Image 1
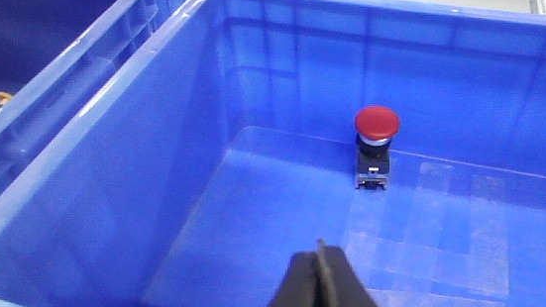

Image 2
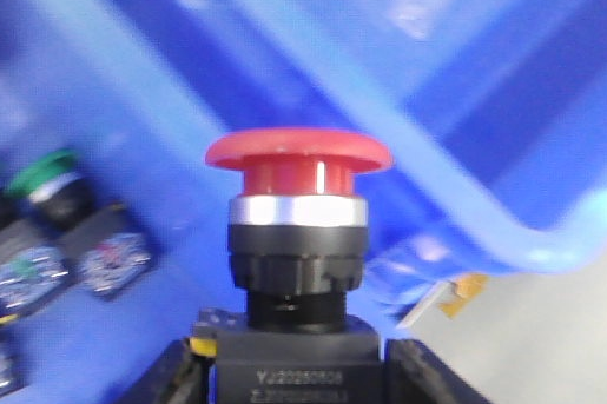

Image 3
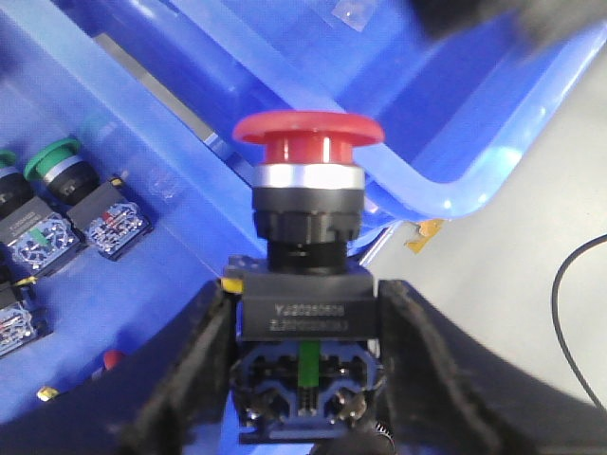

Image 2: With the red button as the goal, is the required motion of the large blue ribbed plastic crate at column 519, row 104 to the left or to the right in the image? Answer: Left.
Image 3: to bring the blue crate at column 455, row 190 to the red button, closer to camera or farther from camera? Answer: Closer.
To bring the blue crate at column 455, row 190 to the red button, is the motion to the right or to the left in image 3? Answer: Left.
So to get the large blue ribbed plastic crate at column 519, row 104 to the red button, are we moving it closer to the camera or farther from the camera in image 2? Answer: Closer.
